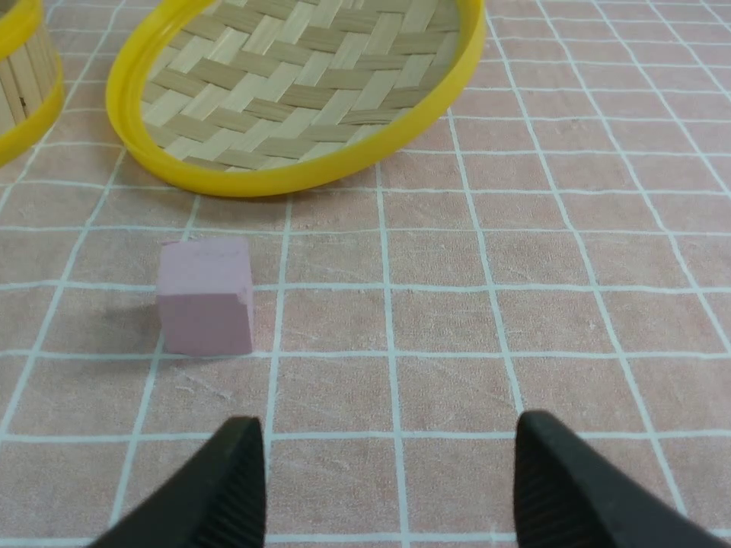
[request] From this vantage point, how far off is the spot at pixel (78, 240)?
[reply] About 33.4cm
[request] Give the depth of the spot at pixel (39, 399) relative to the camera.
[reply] About 26.4cm
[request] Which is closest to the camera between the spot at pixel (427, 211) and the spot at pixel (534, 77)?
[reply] The spot at pixel (427, 211)
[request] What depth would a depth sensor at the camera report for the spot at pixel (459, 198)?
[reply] About 37.0cm
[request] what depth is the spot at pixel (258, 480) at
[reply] About 10.9cm
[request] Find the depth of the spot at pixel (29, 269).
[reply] About 31.8cm
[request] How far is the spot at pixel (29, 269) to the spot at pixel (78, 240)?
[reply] About 2.7cm
